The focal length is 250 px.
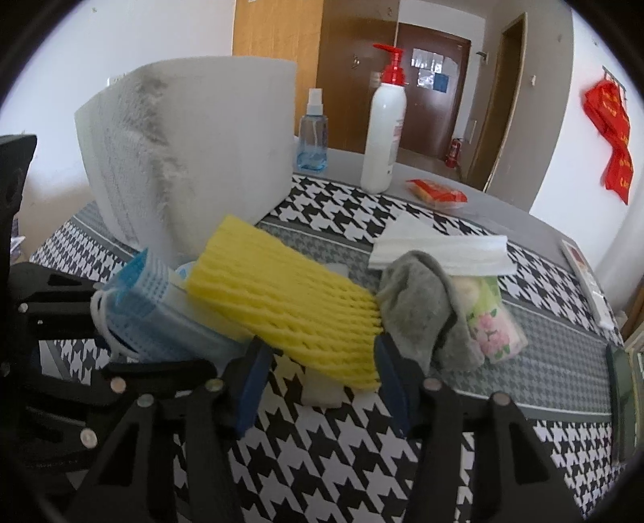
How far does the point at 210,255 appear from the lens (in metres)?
0.097

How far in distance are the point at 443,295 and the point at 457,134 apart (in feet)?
12.342

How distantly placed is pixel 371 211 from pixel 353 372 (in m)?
0.202

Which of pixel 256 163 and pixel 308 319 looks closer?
pixel 308 319

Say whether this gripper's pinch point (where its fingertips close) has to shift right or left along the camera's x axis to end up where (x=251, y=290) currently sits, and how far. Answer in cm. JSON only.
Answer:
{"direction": "left", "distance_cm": 3.0}

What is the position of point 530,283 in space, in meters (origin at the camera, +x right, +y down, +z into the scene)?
(0.240, 0.011, 0.209)

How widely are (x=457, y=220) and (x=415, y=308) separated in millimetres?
210

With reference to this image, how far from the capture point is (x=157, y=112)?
0.292 ft

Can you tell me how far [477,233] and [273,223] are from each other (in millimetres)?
247

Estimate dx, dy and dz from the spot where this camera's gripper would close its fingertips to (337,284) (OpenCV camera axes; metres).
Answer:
(0.008, -0.030, 0.012)

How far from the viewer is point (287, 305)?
0.103 metres

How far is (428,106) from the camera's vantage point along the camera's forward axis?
264.5cm

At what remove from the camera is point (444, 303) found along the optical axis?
0.431 ft

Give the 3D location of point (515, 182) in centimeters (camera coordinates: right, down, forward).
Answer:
(119.2, -56.8, 109.8)

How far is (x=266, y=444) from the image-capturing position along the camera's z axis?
0.105 meters

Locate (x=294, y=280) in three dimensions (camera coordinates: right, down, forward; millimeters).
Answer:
(-13, 3, 117)

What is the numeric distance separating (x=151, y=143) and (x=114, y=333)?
0.104 m

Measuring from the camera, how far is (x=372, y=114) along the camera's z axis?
0.790 ft

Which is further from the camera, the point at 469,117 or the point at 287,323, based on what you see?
the point at 469,117

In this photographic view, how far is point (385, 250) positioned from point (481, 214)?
0.229 metres

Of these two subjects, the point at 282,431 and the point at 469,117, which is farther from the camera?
the point at 469,117

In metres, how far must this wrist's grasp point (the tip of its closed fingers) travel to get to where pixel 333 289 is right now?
0.029

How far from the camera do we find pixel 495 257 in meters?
0.150

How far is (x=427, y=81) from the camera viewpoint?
2.390m

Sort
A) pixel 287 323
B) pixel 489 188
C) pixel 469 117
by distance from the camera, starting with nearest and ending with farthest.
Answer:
pixel 287 323, pixel 489 188, pixel 469 117

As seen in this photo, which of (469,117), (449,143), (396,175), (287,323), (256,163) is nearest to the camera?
(287,323)

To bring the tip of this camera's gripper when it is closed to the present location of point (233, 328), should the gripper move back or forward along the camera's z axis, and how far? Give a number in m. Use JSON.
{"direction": "back", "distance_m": 0.029}
